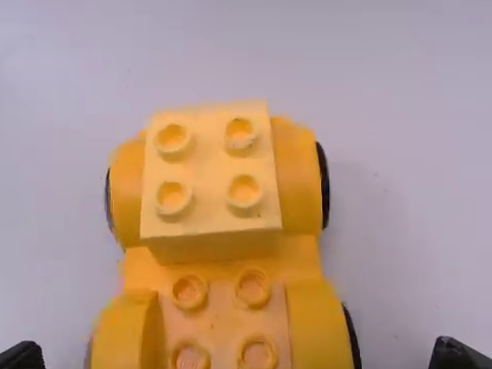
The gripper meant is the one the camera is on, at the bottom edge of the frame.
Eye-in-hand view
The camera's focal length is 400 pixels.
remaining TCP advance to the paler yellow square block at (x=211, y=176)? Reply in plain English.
The approach-axis offset between the TCP and the paler yellow square block at (x=211, y=176) is 0.02 meters.
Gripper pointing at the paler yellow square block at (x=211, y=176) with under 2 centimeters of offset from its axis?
No
